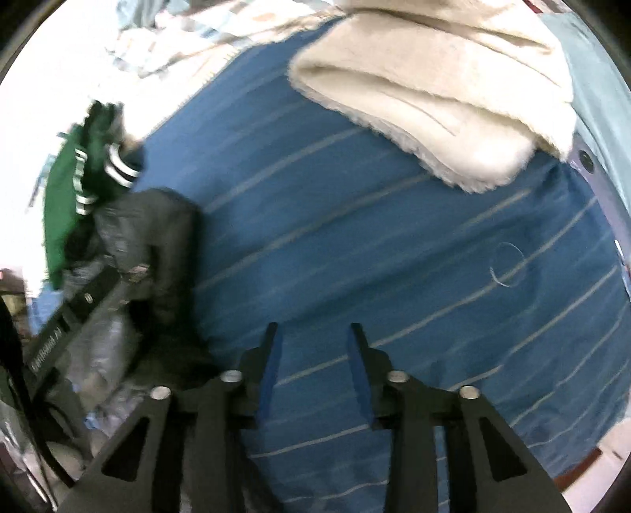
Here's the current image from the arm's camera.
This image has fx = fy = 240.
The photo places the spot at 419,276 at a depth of 177 millimeters.
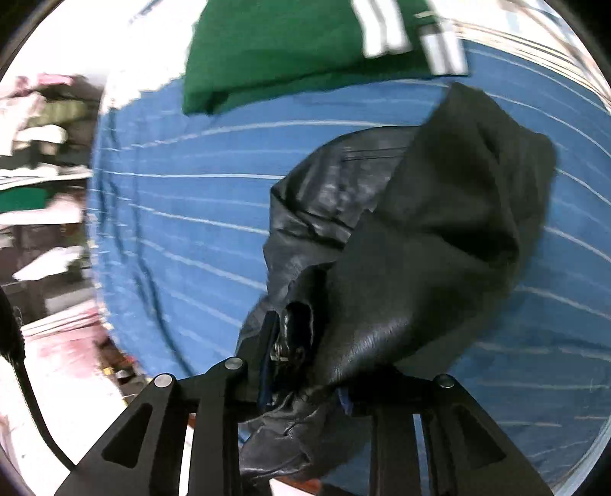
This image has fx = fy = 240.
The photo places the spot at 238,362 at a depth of 76 millimeters.
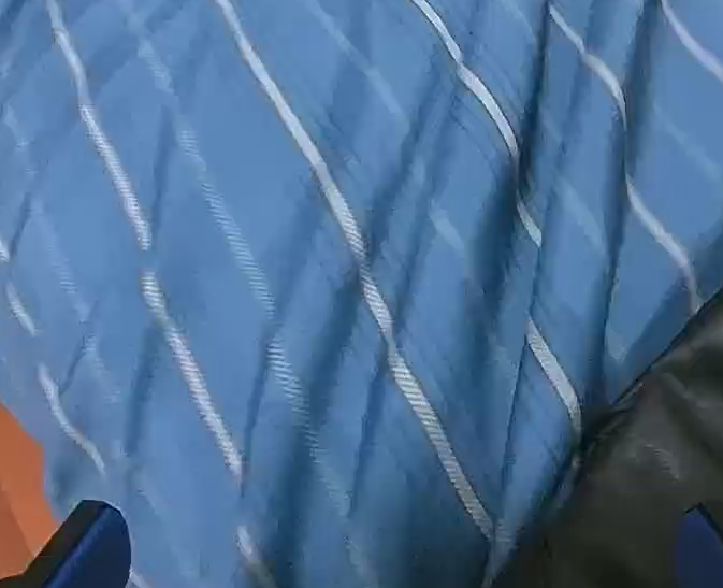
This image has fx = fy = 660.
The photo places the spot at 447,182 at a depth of 199 millimeters.
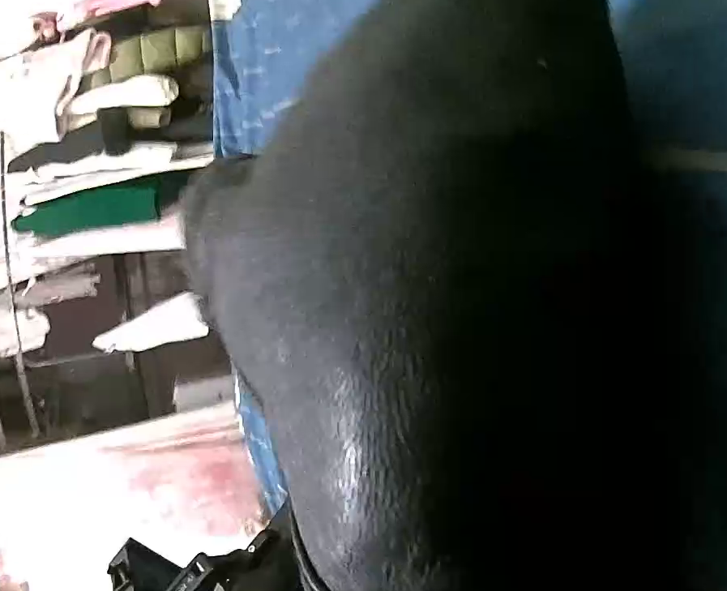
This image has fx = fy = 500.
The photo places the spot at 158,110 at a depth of 1757 millimeters.
